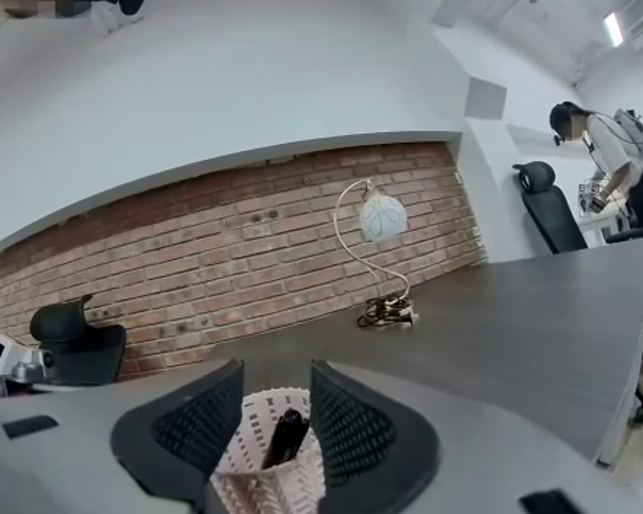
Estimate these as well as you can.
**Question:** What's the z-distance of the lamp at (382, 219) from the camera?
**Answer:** It's 23.4 inches away.

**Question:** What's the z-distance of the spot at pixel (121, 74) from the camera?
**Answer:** It's 25.3 inches away.

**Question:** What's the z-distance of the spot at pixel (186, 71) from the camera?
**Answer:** It's 28.7 inches away.

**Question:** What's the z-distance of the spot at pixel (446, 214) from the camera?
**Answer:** It's 43.0 inches away.

